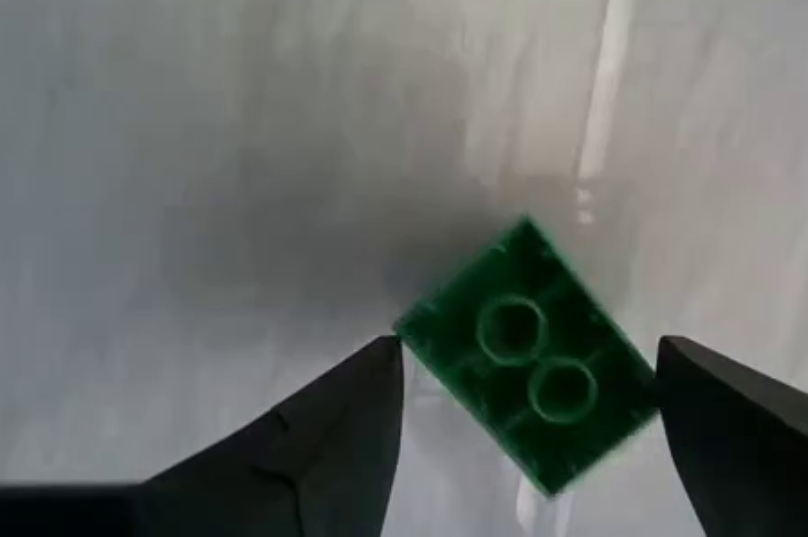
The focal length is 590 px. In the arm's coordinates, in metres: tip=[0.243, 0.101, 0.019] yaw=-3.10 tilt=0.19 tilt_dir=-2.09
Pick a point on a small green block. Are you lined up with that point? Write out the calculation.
Small green block: pixel (527, 359)
Spot straight below the gripper: (524, 367)
Offset right in the image ≈ 0.000 m
Offset up in the image ≈ 0.003 m
Image right, in the arm's axes = (cos(yaw), sin(yaw)) = (cos(-3.10), sin(-3.10)) = (-0.999, -0.042)
Image up, in the arm's axes = (-sin(yaw), cos(yaw)) = (0.042, -0.999)
Move = offset right × image right + offset up × image up = 0.000 × (-0.999, -0.042) + 0.003 × (0.042, -0.999) = (0.000, -0.003) m
Goal = tip + move = (0.243, 0.101) + (0.000, -0.003) = (0.243, 0.098) m
Length of the move = √(0.000² + (-0.003)²) = 0.003 m
Lined up (within 0.02 m)? 0.003 < 0.02, so yes
